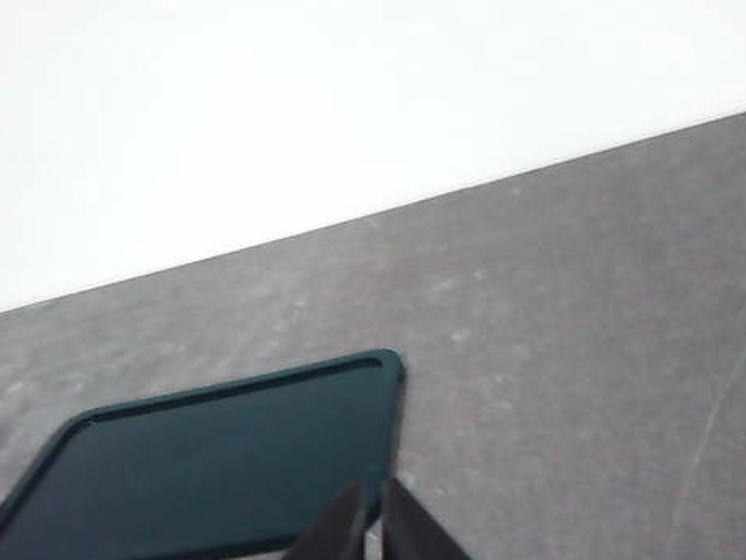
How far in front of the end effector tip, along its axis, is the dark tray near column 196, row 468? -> Around 282 mm forward.
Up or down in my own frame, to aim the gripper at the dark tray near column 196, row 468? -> You'd move down.
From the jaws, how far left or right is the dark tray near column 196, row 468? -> Close to 107 mm left.
